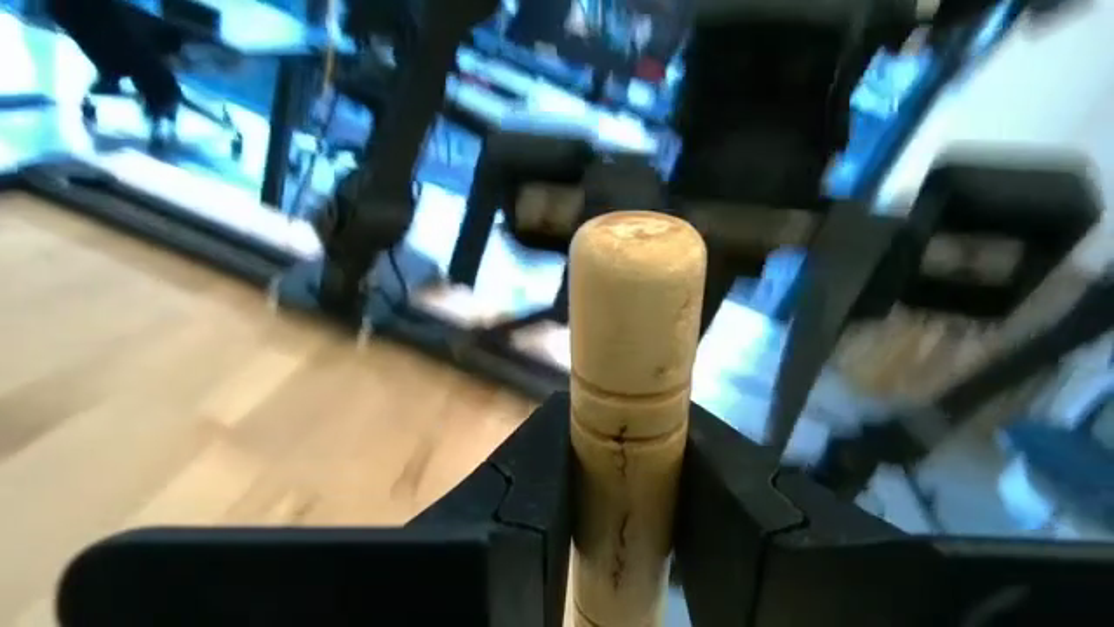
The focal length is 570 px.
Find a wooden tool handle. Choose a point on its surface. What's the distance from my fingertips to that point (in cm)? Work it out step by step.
Where the fingertips would meet: at (614, 417), depth ≈ 11.0 cm
Wooden tool handle: at (636, 255), depth ≈ 6.5 cm
Forward = object depth − fingertip depth = 6.5 − 11.0 = -4.5 cm
Right of the fingertips ≈ -0.2 cm
Down from the fingertips ≈ -2.6 cm
Distance = √(forward² + right² + down²) = √((-4.5)² + (-0.2)² + (-2.6)²) = 5.2 cm
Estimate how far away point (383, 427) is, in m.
0.523
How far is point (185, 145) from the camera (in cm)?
274.7
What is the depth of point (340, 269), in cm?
60.4
